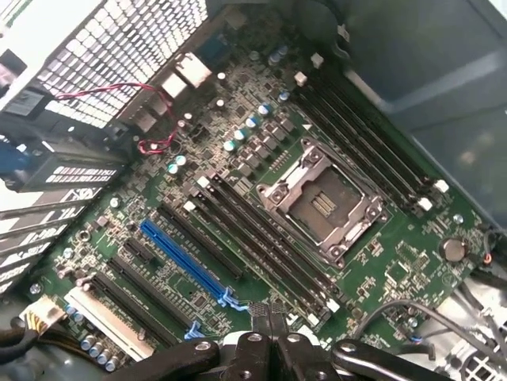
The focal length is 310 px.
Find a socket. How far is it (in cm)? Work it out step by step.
Position in the image: (321, 203)
Edge pixels: (288, 169), (359, 236)
Size in pixels = sqrt((359 - 288)^2 + (236 - 169)^2) = 98 px
Actual size: about 8.6 cm
Depth = focal length * actual size / size in pixels = 310 * 8.6 / 98 = 27.2 cm
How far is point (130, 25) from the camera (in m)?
0.16
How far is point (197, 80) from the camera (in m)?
0.24
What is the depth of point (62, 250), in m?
0.27
